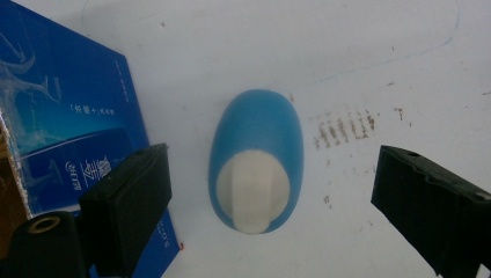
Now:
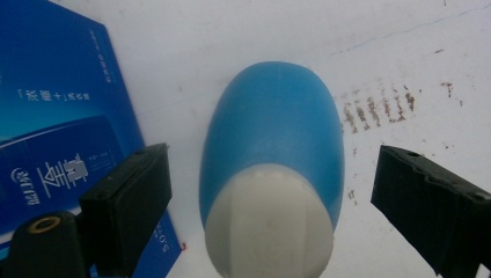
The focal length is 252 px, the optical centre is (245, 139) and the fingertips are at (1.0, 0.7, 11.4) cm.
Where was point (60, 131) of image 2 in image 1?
[95, 137]
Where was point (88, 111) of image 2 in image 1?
[113, 124]
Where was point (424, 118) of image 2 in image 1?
[383, 136]
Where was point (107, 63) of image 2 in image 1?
[126, 86]
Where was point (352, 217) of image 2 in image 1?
[327, 219]
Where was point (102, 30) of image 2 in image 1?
[123, 60]
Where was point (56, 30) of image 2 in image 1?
[93, 60]
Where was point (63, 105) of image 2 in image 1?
[96, 118]
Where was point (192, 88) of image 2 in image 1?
[195, 108]
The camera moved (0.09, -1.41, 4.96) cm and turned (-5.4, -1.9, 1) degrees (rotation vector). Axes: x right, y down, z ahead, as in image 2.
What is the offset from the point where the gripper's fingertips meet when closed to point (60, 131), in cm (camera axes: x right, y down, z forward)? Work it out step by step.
Same point in image 1: (95, 137)
Lens distortion: small
With the camera's turn undone = (95, 137) rotated by (5.4, 1.9, -1) degrees = (105, 116)
Shift in x = 105 - 60 = 45 px
Pixels from centre = 105 - 245 = -140 px
Depth = (focal length * move right - pixels from centre * move ahead) / shift = (252 * 0.09 - (-140) * 4.96) / 45 = (22.68 - (-694.4)) / 45 = 717.08 / 45 = 15.9 cm
Right of the camera = (x - centre x) * depth / focal length = (60 - 245) * 15.9 / 252 = -11.7 cm
Down from the camera = (y - centre y) * depth / focal length = (131 - 139) * 15.9 / 252 = -0.5 cm
Offset = (right, down, depth) - fingertips = (-11.7, -0.5, 15.9) - (1.0, 0.7, 11.4) = (-12.7, -1.2, 4.5) cm
Between the fingers? no
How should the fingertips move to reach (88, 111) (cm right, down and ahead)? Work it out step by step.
Same point in image 1: (113, 124)
Lens distortion: small
With the camera's turn undone = (113, 124) rotated by (5.4, 1.9, -1) degrees = (122, 103)
Shift in x = 122 - 88 = 34 px
Pixels from centre = 122 - 245 = -123 px
Depth = (focal length * move right - pixels from centre * move ahead) / shift = (252 * 0.09 - (-123) * 4.96) / 34 = (22.68 - (-610.08)) / 34 = 632.76 / 34 = 18.6 cm
Right of the camera = (x - centre x) * depth / focal length = (88 - 245) * 18.6 / 252 = -11.6 cm
Down from the camera = (y - centre y) * depth / focal length = (111 - 139) * 18.6 / 252 = -2.1 cm
Offset = (right, down, depth) - fingertips = (-11.6, -2.1, 18.6) - (1.0, 0.7, 11.4) = (-12.6, -2.8, 7.2) cm
Between the fingers? no
